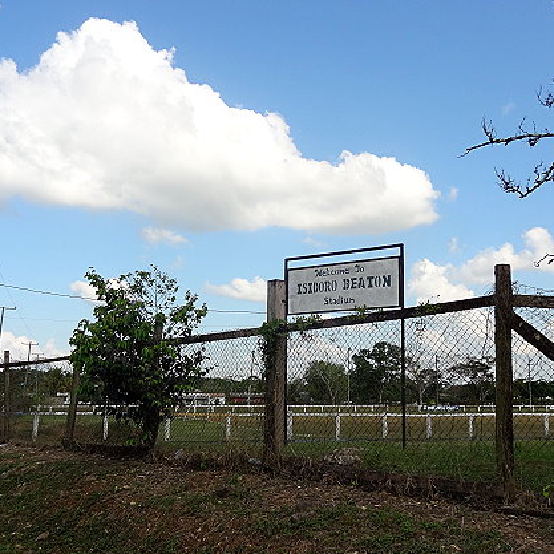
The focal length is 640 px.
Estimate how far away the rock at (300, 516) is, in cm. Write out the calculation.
Edges: (289, 517), (314, 514)
Actual span ~ 20.7 cm
Apparent span = sqrt((314 - 289)**2 + (517 - 514)**2) = 25 px
Distance = focal length * actual span / apparent span = 640 * 20.7 / 25 = 529.9 cm
